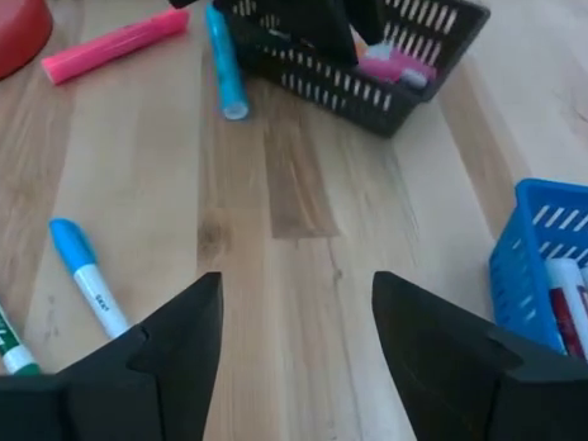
Question: Is the fingertip distance to the green marker located at [17, 356] shorter than 3.4 inches?
Answer: No.

Question: How far ahead of the fingertips is the blue-capped marker located at [72, 245], measured along the gripper's pointing direction? Measure in inches.
Answer: About 4 inches along the axis.

Question: In image terms, is the blue-capped marker located at [72, 245] left of the end effector?
Answer: Yes.

